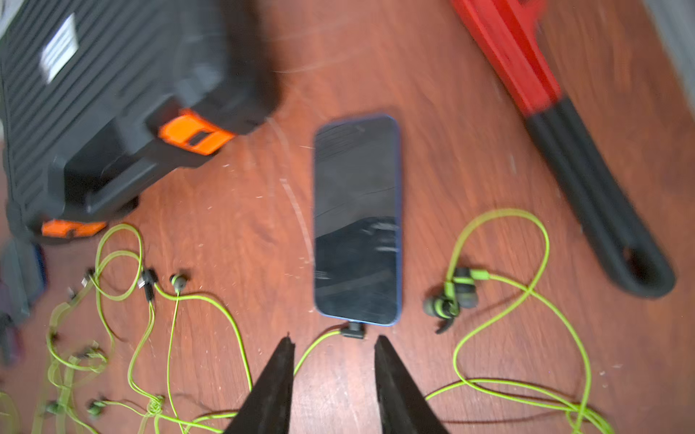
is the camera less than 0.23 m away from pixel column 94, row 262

no

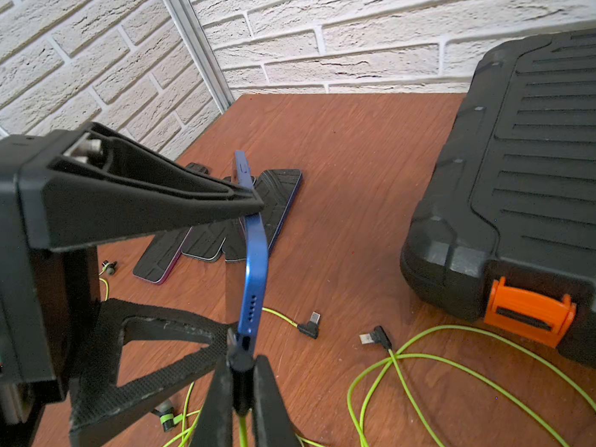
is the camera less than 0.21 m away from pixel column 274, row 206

no

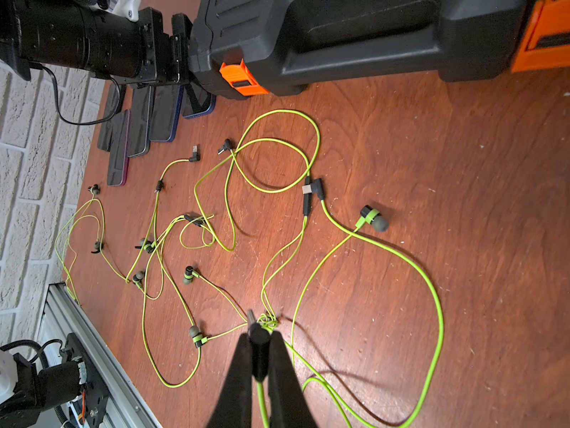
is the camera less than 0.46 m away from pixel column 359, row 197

yes

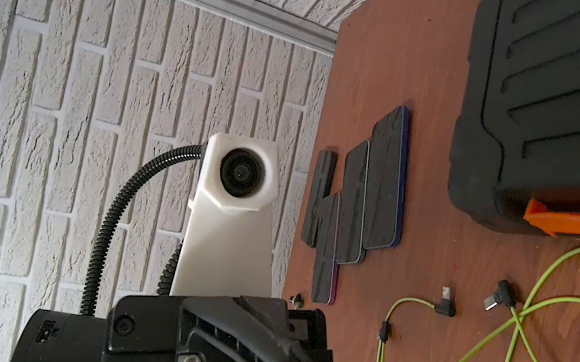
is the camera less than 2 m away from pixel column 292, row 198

yes

